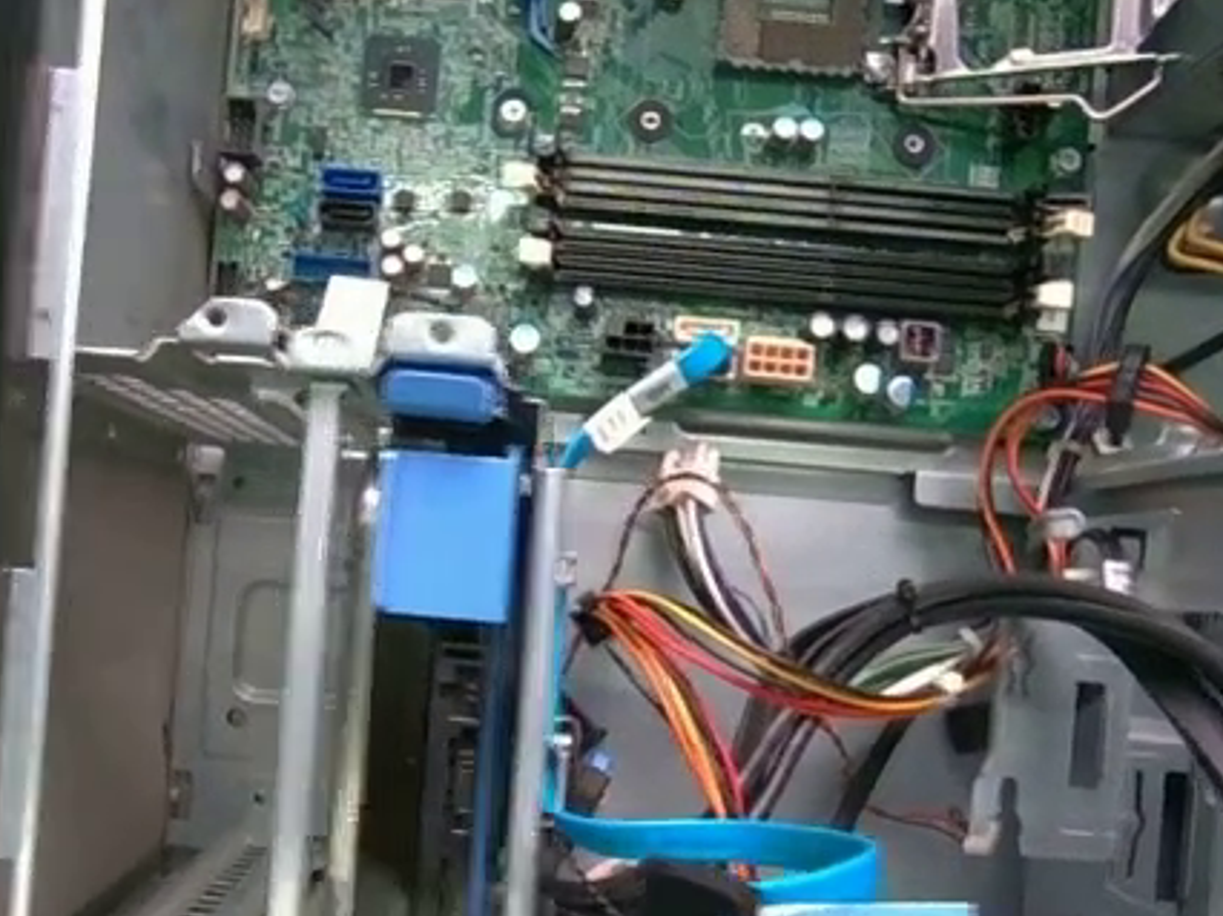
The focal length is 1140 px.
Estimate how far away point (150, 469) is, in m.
0.293
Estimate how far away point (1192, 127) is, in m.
0.318
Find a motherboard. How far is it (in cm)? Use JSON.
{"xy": [587, 107], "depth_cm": 31.8}
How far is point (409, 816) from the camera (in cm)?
18.6
